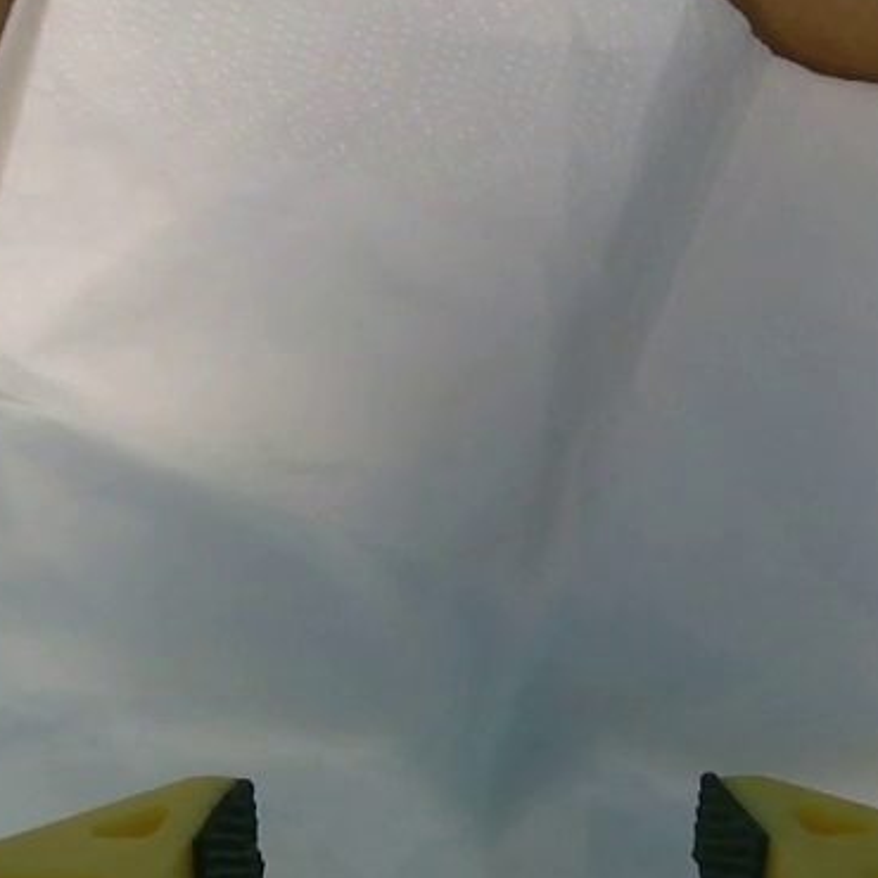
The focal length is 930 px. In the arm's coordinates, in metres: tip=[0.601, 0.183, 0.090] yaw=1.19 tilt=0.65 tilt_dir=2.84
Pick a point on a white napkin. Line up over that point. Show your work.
White napkin: at (509, 406)
Going straight down, the gripper lands at: (487, 786)
Error right in the image ≈ 0.004 m
Error up in the image ≈ 0.049 m
Image right, in the arm's axes = (cos(yaw), sin(yaw)) = (cos(1.19), sin(1.19)) = (0.372, 0.928)
Image up, in the arm's axes = (-sin(yaw), cos(yaw)) = (-0.928, 0.372)
Move = error right · image right + error up · image up = 0.004 · (0.372, 0.928) + 0.049 · (-0.928, 0.372) = (-0.044, 0.022) m
Goal = tip + move = (0.601, 0.183) + (-0.044, 0.022) = (0.557, 0.205) m
Length of the move = √((-0.044)² + 0.022²) = 0.049 m
Already lined up (within 0.02 m)? 0.049 ≥ 0.02, so no
